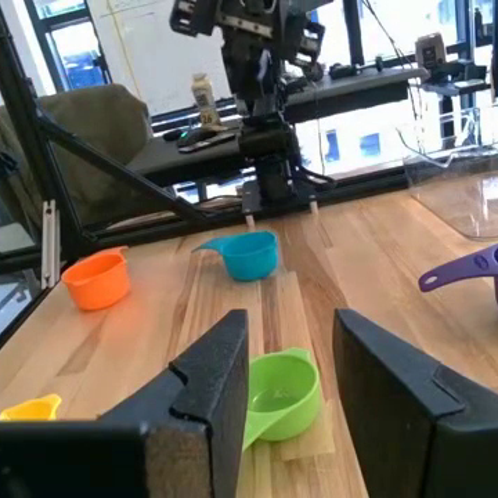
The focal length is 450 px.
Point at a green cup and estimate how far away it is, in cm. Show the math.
Position in the image: (278, 394)
Opposite edges: (282, 352), (282, 440)
Span in pixels = 440 - 352 = 88 px
Actual span ≈ 6.6 cm
Depth = focal length × actual span / span in pixels = 450 × 6.6 / 88 = 33.8 cm
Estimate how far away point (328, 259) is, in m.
0.57
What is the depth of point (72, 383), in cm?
43.5
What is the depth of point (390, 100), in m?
1.07
